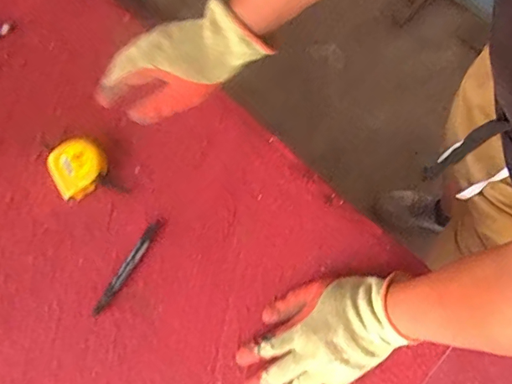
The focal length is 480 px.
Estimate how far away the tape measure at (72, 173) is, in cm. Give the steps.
Edges: (64, 141), (91, 192)
Actual size ≈ 7.8 cm
Size in pixels = √((91 - 64)² + (192 - 141)²) = 58 px
Distance from the camera = focal length · actual size / size in pixels = 480 · 7.8 / 58 = 64.6 cm
